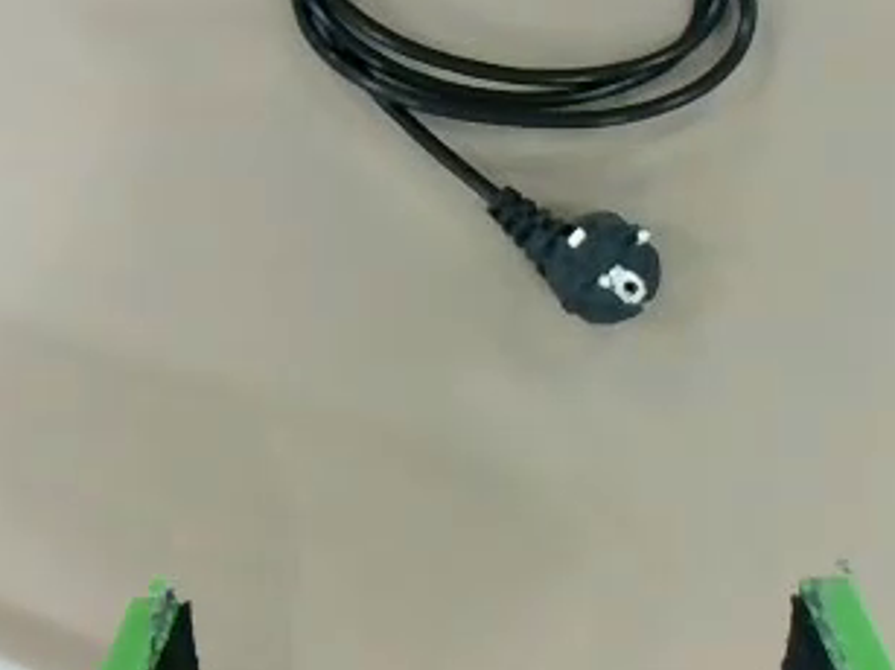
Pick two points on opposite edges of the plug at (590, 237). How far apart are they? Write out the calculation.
True size: about 3.1 cm
Edge pixels: (542, 276), (617, 216)
Size in pixels = sqrt((617 - 542)^2 + (276 - 216)^2) = 96 px
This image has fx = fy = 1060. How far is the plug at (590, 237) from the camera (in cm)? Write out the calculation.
Distance = focal length * true size / size in pixels = 1060 * 3.1 / 96 = 34.2 cm
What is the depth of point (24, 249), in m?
0.394
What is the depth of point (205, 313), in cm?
38.6
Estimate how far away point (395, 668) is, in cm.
38.8
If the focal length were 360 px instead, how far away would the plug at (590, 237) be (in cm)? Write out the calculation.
Distance = focal length * true size / size in pixels = 360 * 3.1 / 96 = 11.6 cm
